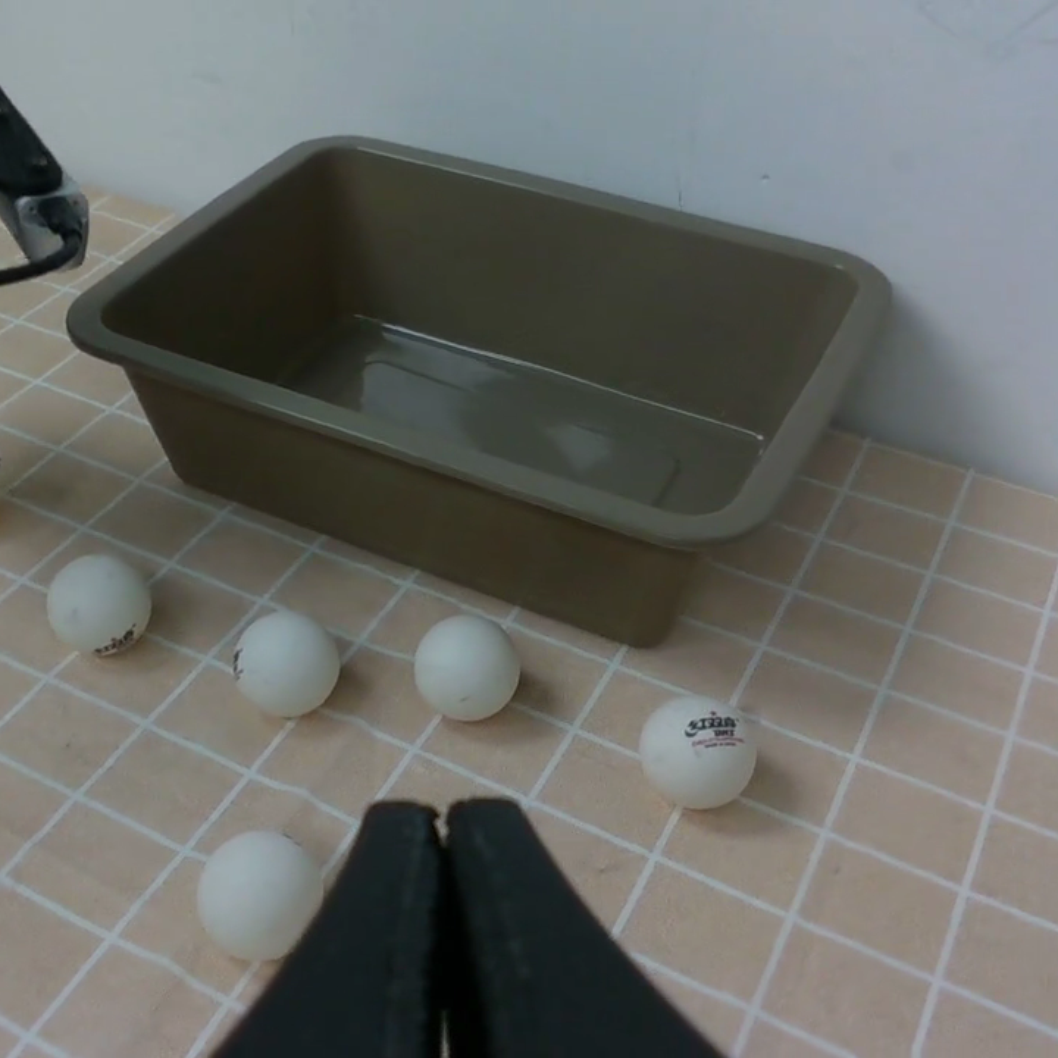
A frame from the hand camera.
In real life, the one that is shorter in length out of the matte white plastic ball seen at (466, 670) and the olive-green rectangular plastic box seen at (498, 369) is the matte white plastic ball.
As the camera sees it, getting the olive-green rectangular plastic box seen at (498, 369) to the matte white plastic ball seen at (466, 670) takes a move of 27 millimeters to the left, 139 millimeters down and 206 millimeters back.
